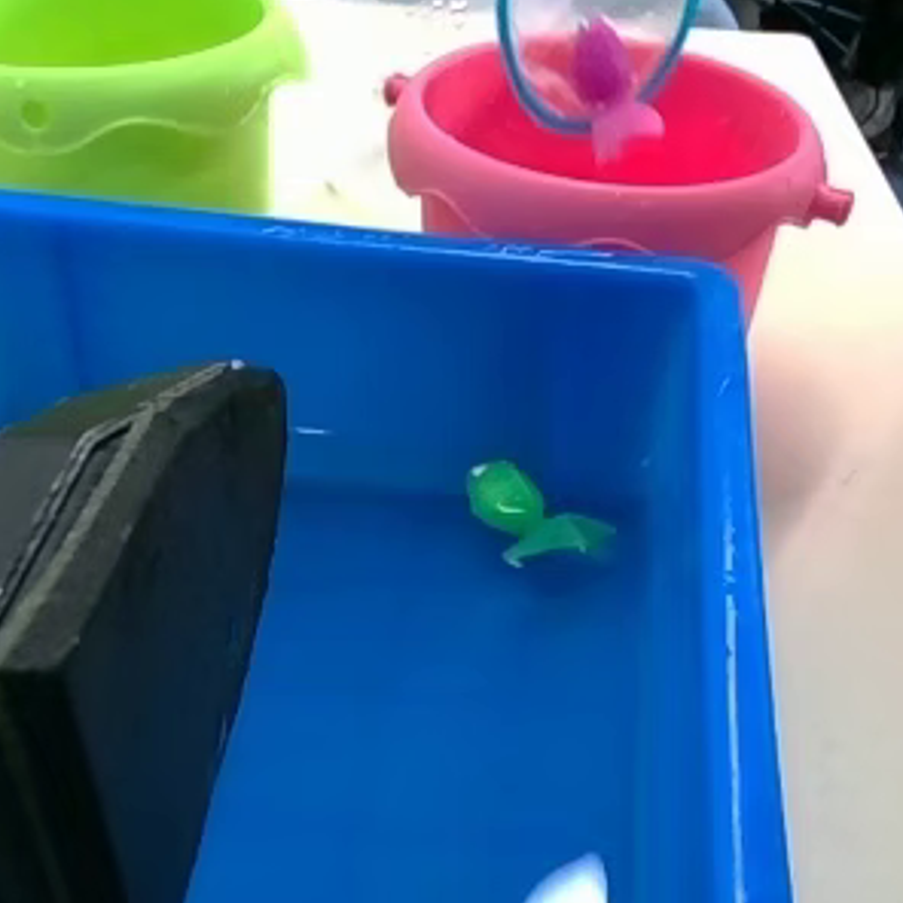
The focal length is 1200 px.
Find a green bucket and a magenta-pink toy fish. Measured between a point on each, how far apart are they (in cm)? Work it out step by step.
Green bucket: pixel (105, 105), depth: about 29.5 cm
Magenta-pink toy fish: pixel (605, 71), depth: about 31.2 cm
Offset across the image: about 12.4 cm
Depth offset = 31.2 - 29.5 = 1.7 cm
Total distance = sqrt(offset across the image^2 + depth offset^2) = sqrt(12.4^2 + 1.7^2) = 12.5 cm
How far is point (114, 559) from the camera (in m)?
0.062
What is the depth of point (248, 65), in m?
0.317
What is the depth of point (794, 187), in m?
0.289
